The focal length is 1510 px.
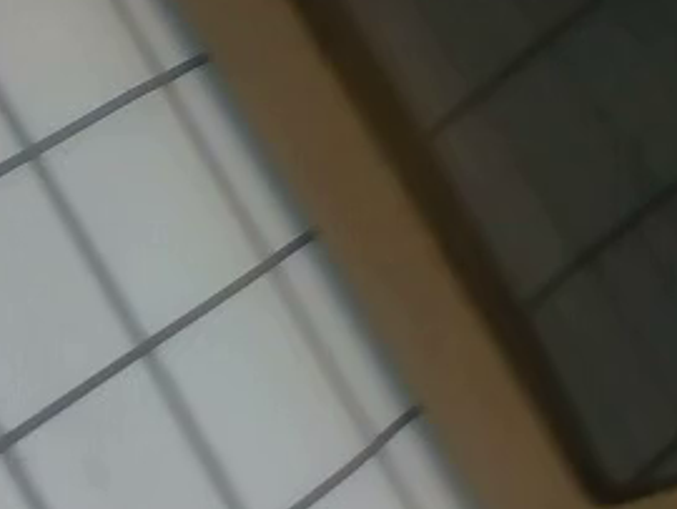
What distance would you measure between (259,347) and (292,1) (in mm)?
77

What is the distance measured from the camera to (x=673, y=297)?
0.299 metres

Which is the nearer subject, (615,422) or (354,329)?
(615,422)

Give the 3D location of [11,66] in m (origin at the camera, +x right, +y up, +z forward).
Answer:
(-0.072, 0.042, 0.331)

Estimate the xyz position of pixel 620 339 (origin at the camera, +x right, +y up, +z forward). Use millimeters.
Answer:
(55, -17, 308)

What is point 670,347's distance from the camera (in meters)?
0.303

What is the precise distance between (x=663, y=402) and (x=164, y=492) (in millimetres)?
103

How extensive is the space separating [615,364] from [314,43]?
0.093 m

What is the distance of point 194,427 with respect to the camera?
0.329 meters

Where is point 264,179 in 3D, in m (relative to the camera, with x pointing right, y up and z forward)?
(-0.017, 0.018, 0.361)

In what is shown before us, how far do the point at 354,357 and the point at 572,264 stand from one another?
2.75 inches

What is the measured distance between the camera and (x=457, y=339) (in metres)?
0.336

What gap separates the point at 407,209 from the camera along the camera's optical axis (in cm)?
33.1

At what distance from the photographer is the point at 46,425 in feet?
1.010

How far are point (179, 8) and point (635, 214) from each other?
0.404 ft

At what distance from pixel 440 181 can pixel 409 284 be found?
27mm

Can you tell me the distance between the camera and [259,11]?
337 millimetres

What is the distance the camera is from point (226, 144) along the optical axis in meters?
0.358

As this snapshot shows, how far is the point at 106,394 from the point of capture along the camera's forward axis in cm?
31.8
